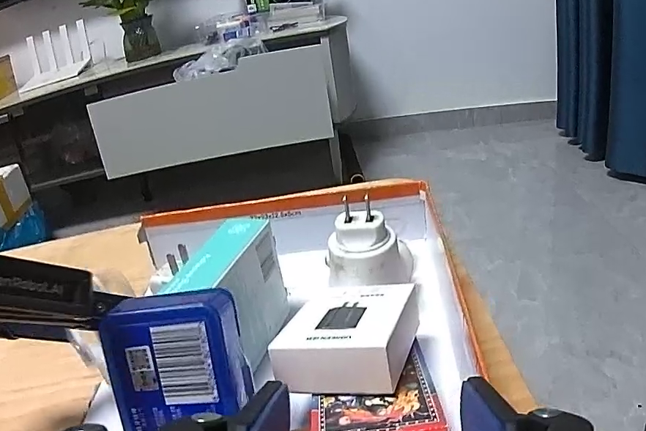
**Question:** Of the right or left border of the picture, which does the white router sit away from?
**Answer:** right

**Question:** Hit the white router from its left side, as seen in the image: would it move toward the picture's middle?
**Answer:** yes

